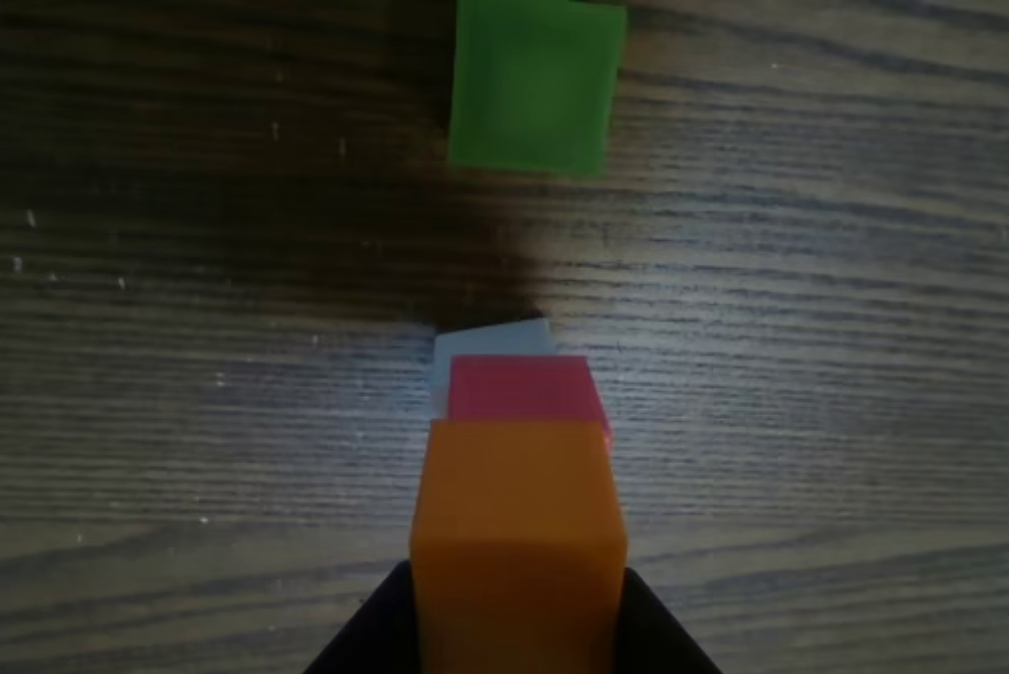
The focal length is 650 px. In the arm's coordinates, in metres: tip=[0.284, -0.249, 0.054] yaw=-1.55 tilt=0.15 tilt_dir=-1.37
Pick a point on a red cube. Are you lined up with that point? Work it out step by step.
Red cube: pixel (525, 389)
Going straight down, the gripper lands at: (508, 604)
Error right in the picture: about 0.005 m
Error up in the picture: about 0.021 m
Picture right, in the arm's axes = (cos(yaw), sin(yaw)) = (cos(-1.55), sin(-1.55)) = (0.021, -1.000)
Picture up, in the arm's axes = (-sin(yaw), cos(yaw)) = (1.000, 0.021)
Move = error right * picture right + error up * picture up = 0.005 * (0.021, -1.000) + 0.021 * (1.000, 0.021) = (0.021, -0.005) m
Goal = tip + move = (0.284, -0.249) + (0.021, -0.005) = (0.305, -0.254) m
Distance to move = sqrt(0.021^2 + (-0.005)^2) = 0.022 m
Lined up (within 0.02 m)? 0.022 >= 0.02, so no
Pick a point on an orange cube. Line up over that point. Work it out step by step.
Orange cube: pixel (517, 532)
Going straight down, the gripper lands at: (508, 604)
Error right in the picture: about 0.000 m
Error up in the picture: about 0.020 m
Picture right, in the arm's axes = (cos(yaw), sin(yaw)) = (cos(-1.55), sin(-1.55)) = (0.021, -1.000)
Picture up, in the arm's axes = (-sin(yaw), cos(yaw)) = (1.000, 0.021)
Move = error right * picture right + error up * picture up = 0.000 * (0.021, -1.000) + 0.020 * (1.000, 0.021) = (0.020, 0.000) m
Goal = tip + move = (0.284, -0.249) + (0.020, 0.000) = (0.304, -0.249) m
Distance to move = sqrt(0.020^2 + 0.000^2) = 0.02000 m
Lined up before the move (within 0.02 m)? 0.02000 >= 0.02, so no
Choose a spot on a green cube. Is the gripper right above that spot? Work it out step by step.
Green cube: pixel (535, 83)
Going straight down, the gripper lands at: (508, 604)
Error right in the picture: about 0.008 m
Error up in the picture: about 0.070 m
Picture right, in the arm's axes = (cos(yaw), sin(yaw)) = (cos(-1.55), sin(-1.55)) = (0.021, -1.000)
Picture up, in the arm's axes = (-sin(yaw), cos(yaw)) = (1.000, 0.021)
Move = error right * picture right + error up * picture up = 0.008 * (0.021, -1.000) + 0.070 * (1.000, 0.021) = (0.070, -0.007) m
Goal = tip + move = (0.284, -0.249) + (0.070, -0.007) = (0.354, -0.256) m
Distance to move = sqrt(0.070^2 + (-0.007)^2) = 0.070 m
Lined up (within 0.02 m)? 0.070 >= 0.02, so no
